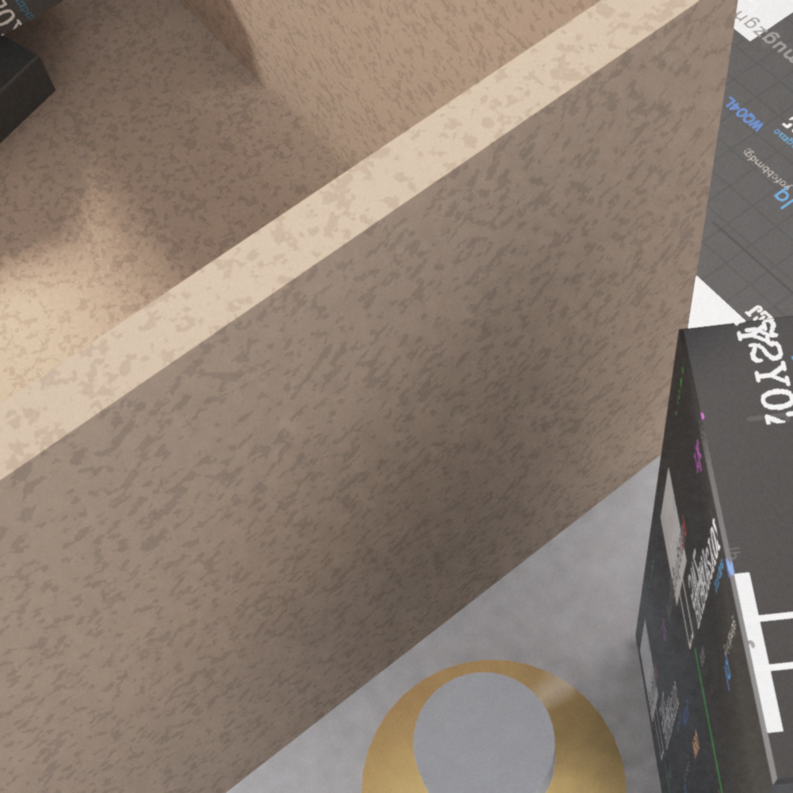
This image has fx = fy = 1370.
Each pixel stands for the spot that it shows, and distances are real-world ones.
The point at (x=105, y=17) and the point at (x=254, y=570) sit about 34.9 centimetres from each other.
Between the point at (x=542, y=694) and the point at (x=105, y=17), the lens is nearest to the point at (x=542, y=694).
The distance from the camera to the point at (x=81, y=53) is 58.9 centimetres.
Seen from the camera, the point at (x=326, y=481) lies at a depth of 32.5 centimetres.
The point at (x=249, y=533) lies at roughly 31.8 centimetres from the camera.
